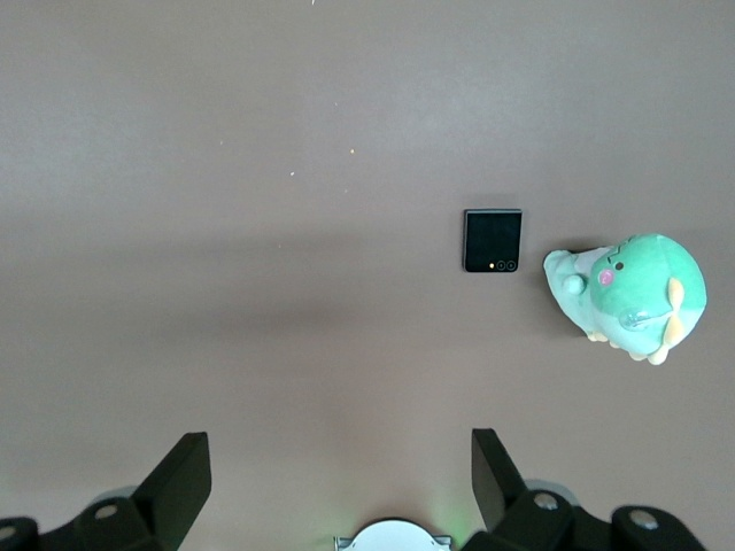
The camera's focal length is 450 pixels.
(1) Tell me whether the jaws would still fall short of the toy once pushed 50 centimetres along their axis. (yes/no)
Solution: No
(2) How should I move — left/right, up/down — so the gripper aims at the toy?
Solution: Right 27.3 centimetres, up 1.0 centimetres
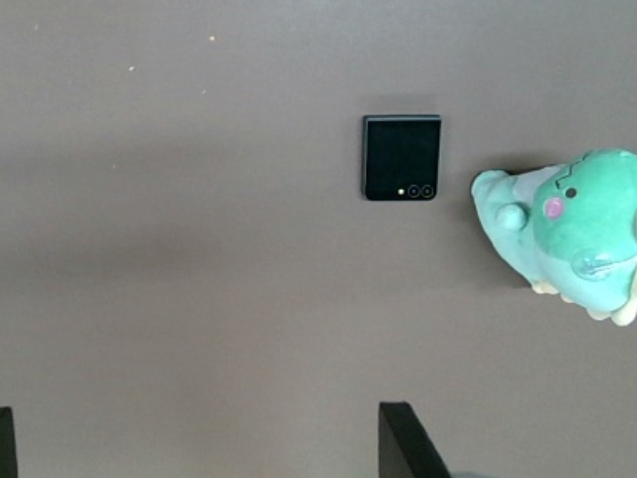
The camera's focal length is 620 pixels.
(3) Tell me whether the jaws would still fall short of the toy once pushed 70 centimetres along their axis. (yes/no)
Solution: No
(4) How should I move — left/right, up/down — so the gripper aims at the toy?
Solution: Right 27.2 centimetres, up 0.0 centimetres
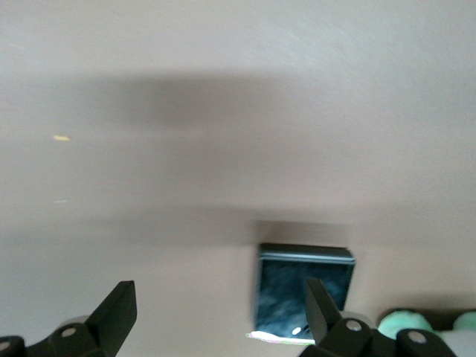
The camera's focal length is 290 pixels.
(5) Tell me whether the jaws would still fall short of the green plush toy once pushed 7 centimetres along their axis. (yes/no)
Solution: No
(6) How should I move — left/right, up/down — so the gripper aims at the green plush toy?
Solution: Right 17.4 centimetres, down 6.3 centimetres
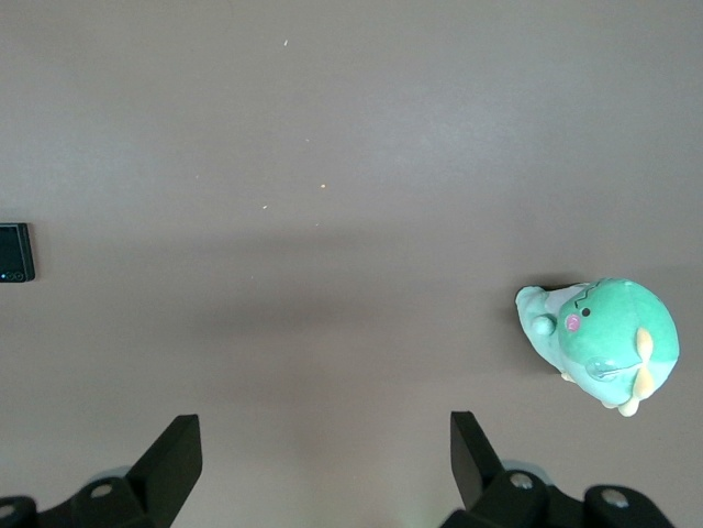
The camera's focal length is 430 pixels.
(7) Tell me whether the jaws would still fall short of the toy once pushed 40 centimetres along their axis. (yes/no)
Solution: No
